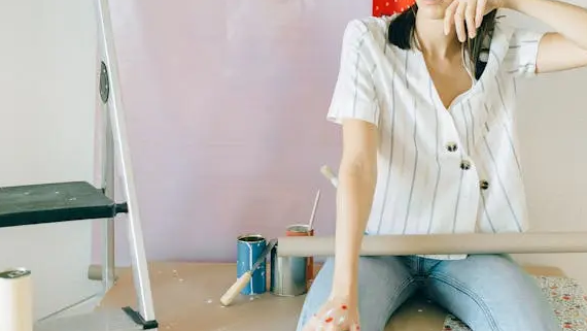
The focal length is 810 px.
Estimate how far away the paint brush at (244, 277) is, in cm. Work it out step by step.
Edges: (276, 240), (222, 305)
Physical size parallel to the image plane ≈ 16.2 cm
Apparent size = sqrt((276 - 222)^2 + (305 - 240)^2) = 85 px
Distance = focal length * physical size / apparent size = 810 * 16.2 / 85 = 154.4 cm
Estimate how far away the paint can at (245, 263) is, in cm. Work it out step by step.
Edges: (250, 234), (250, 295)
Physical size parallel to the image plane ≈ 12.4 cm
Apparent size = 295 - 234 = 61 px
Distance = focal length * physical size / apparent size = 810 * 12.4 / 61 = 164.7 cm
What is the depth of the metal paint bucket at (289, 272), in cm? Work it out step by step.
Edges: (276, 249), (276, 295)
Physical size parallel to the image plane ≈ 9.2 cm
Apparent size = 295 - 249 = 46 px
Distance = focal length * physical size / apparent size = 810 * 9.2 / 46 = 162.0 cm
